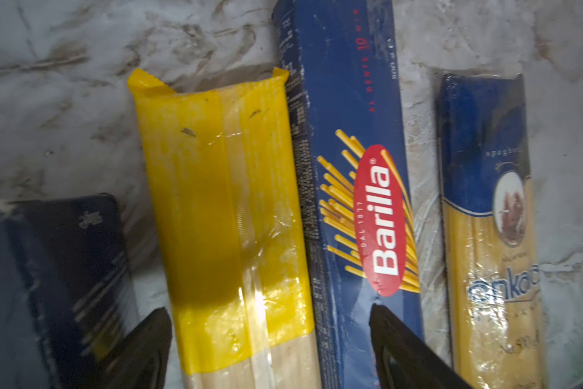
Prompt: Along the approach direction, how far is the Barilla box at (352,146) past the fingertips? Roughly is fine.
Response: Around 7 cm.

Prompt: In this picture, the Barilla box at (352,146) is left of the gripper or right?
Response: Right.

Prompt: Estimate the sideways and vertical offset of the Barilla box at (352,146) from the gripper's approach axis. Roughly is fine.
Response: 5 cm to the right, 4 cm up.

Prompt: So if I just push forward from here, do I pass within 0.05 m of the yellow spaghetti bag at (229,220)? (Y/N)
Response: Y.

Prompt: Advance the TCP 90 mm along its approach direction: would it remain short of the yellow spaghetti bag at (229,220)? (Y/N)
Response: N.

